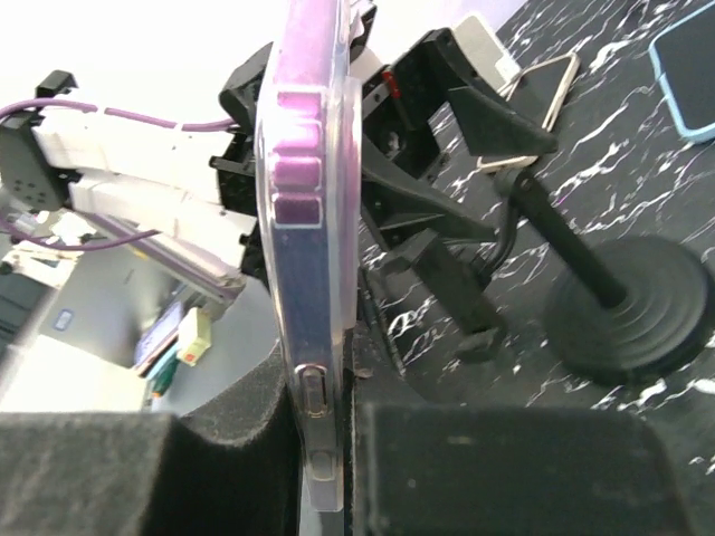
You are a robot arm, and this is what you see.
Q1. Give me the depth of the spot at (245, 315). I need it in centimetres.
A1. 83.5 cm

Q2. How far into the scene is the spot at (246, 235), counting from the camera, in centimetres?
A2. 53.4 cm

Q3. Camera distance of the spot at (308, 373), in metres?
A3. 0.088 m

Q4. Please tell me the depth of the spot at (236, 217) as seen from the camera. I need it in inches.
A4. 20.8 in

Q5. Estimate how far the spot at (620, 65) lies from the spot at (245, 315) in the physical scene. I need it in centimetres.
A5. 64.3 cm

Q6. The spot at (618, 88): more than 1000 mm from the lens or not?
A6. no

